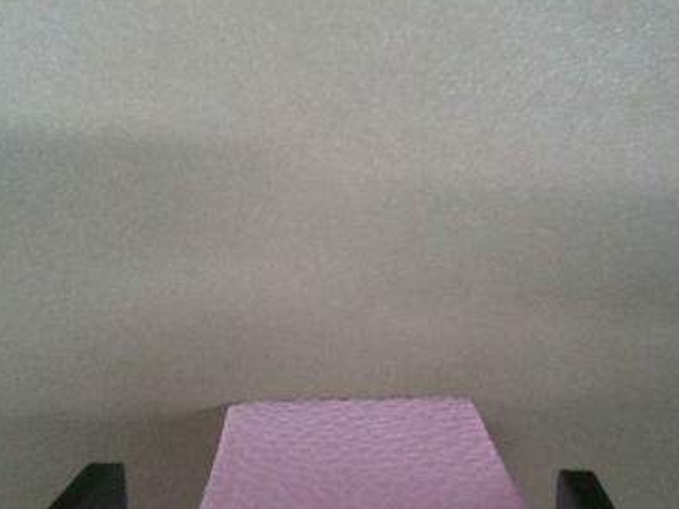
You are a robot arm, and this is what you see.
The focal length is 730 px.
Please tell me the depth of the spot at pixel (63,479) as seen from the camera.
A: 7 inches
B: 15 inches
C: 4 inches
A

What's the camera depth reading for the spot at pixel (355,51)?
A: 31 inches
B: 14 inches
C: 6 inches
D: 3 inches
C

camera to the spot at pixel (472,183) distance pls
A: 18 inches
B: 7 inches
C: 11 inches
B

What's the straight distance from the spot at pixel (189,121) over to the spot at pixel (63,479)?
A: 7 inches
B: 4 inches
B

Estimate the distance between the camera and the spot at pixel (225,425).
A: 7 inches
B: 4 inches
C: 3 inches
A

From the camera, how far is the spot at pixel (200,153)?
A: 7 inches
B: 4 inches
A

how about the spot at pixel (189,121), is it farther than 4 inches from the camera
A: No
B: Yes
B

